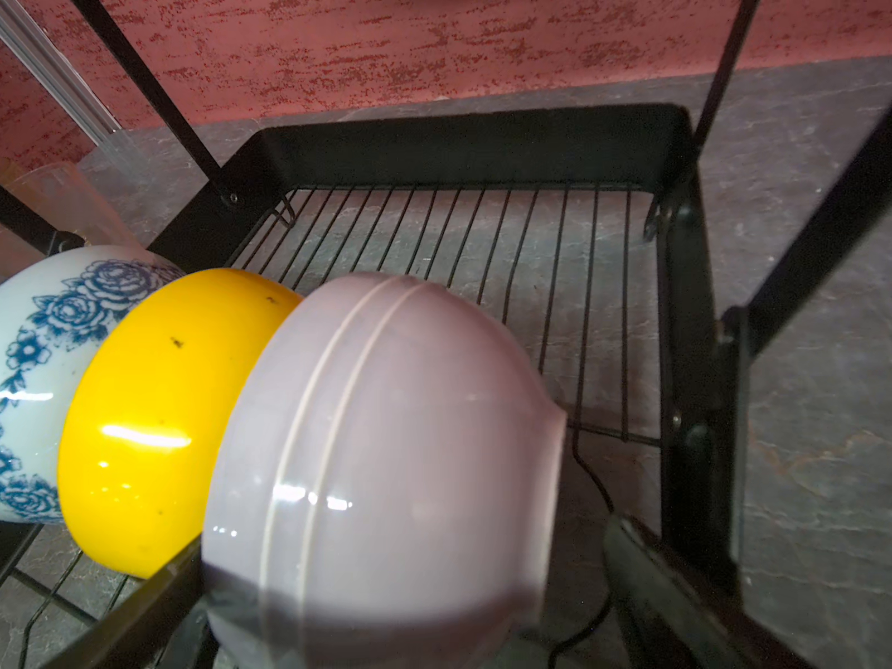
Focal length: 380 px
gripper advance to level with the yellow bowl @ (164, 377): 26 millimeters
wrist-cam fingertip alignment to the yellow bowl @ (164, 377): 68 millimeters to the left; 29 millimeters up
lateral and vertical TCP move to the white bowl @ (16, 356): 127 millimeters to the left; 25 millimeters up
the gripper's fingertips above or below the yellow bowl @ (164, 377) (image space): below
